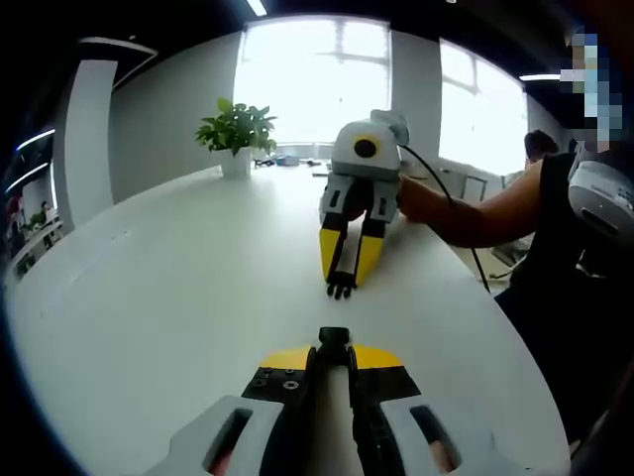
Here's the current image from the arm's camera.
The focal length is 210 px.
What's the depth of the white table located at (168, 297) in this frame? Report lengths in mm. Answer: Depth: 159mm.
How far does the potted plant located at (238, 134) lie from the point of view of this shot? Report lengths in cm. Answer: 68.6cm or so.
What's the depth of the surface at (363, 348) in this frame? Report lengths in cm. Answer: Approximately 10.1cm.
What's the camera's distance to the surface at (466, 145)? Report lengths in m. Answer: Estimated at 1.962m.
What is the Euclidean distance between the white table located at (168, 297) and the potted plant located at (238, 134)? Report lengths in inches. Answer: About 29.6in, straight-line.
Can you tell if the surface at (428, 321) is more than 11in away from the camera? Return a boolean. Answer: false
